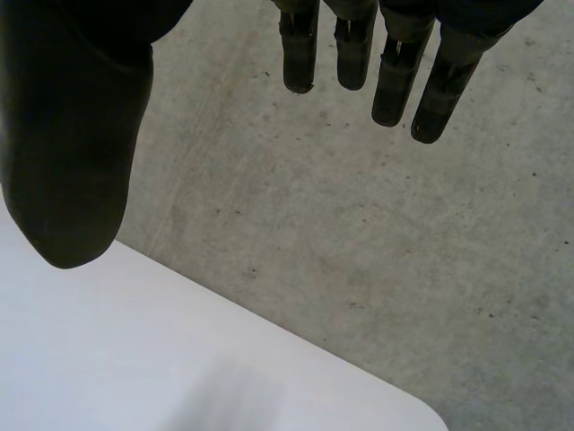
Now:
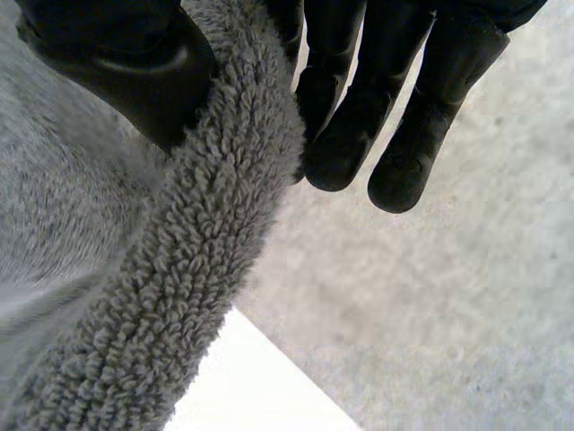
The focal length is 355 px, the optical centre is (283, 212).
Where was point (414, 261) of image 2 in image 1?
[407, 211]
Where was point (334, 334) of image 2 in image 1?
[346, 302]
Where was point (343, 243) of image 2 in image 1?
[334, 210]
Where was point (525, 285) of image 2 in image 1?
[515, 208]
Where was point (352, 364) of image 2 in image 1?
[369, 326]
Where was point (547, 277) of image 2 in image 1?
[533, 194]
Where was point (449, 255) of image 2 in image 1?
[440, 196]
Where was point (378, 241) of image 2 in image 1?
[369, 200]
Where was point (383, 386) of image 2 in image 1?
[403, 338]
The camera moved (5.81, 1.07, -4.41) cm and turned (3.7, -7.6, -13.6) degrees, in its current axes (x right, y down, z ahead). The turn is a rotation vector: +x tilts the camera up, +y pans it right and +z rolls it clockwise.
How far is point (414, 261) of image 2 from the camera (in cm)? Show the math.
In image 1: (407, 211)
Lens distortion: small
Without the rotation = (407, 211) rotated by (-3.7, 7.6, 13.6) degrees = (457, 271)
Shift in x = 457 - 414 = 43 px
Pixels from centre = 457 - 283 = 174 px
Depth = (focal length * move right - pixels from centre * move ahead) / shift = (355 * 5.81 - 174 * (-4.41)) / 43 = (2062.55 - (-767.34)) / 43 = 2829.89 / 43 = 65.8 cm
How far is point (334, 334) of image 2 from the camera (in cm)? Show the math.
In image 1: (346, 302)
Lens distortion: small
Without the rotation = (346, 302) rotated by (-3.7, 7.6, 13.6) degrees = (370, 348)
Shift in x = 370 - 334 = 36 px
Pixels from centre = 370 - 283 = 87 px
Depth = (focal length * move right - pixels from centre * move ahead) / shift = (355 * 5.81 - 87 * (-4.41)) / 36 = (2062.55 - (-383.67)) / 36 = 2446.22 / 36 = 68.0 cm
